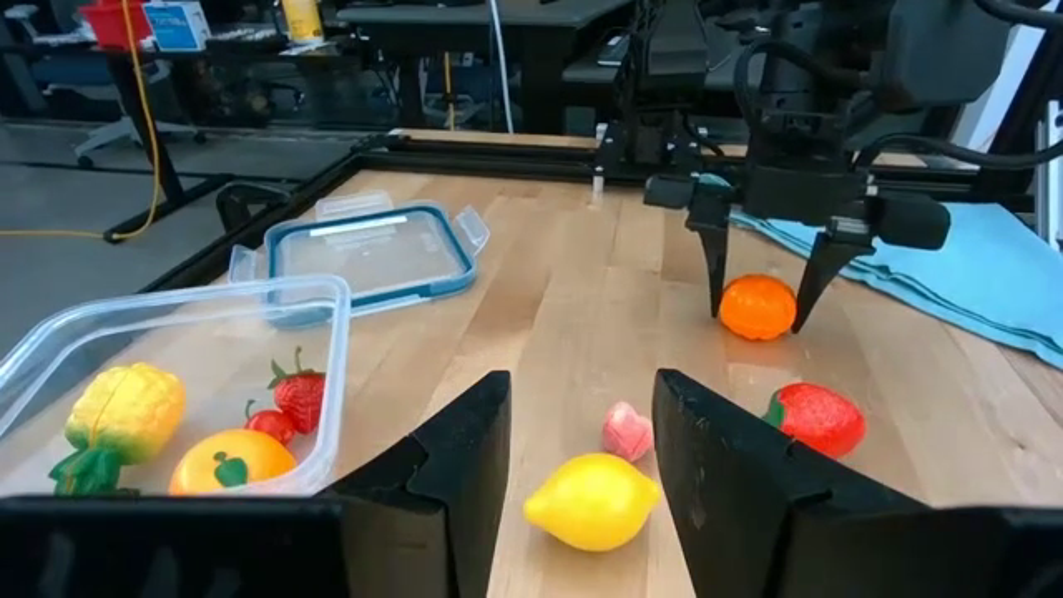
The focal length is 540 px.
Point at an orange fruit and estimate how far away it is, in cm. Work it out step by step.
Pixel: (758, 306)
Edge pixels: (721, 307), (794, 307)
Span in pixels = 794 - 721 = 73 px
Real span: about 4.8 cm
Depth = focal length * real span / span in pixels = 540 * 4.8 / 73 = 35.5 cm
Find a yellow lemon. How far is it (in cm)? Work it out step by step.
Pixel: (595, 499)
Edge pixels: (552, 476), (639, 528)
Span in pixels = sqrt((639 - 552)^2 + (528 - 476)^2) = 101 px
Real span: about 4.5 cm
Depth = focal length * real span / span in pixels = 540 * 4.5 / 101 = 24.1 cm
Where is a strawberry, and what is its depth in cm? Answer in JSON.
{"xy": [814, 414], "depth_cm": 27.5}
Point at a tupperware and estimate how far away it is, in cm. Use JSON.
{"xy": [117, 326], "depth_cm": 32.0}
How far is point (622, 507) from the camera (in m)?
0.237
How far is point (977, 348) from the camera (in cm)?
37.8
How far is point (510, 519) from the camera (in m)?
0.270
